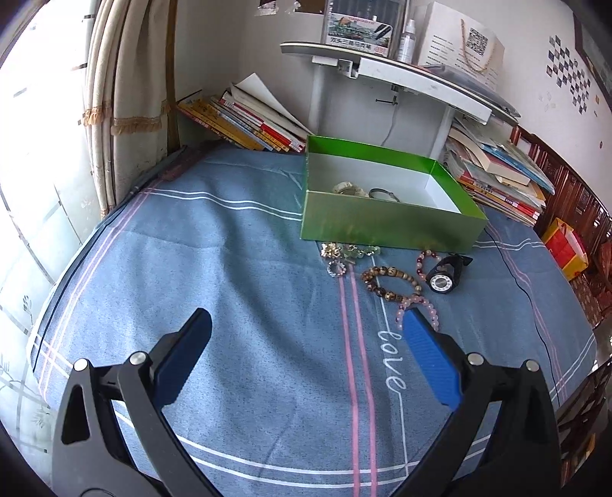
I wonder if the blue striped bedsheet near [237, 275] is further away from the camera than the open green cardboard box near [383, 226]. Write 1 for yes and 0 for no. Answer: 0
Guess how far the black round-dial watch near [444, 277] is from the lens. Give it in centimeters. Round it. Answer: 24
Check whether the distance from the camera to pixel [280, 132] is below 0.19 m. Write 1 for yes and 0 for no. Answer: 0
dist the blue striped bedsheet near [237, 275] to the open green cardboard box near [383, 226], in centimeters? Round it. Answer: 18
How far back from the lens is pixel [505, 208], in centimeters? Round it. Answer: 43
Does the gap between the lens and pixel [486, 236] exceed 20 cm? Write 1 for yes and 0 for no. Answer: 1
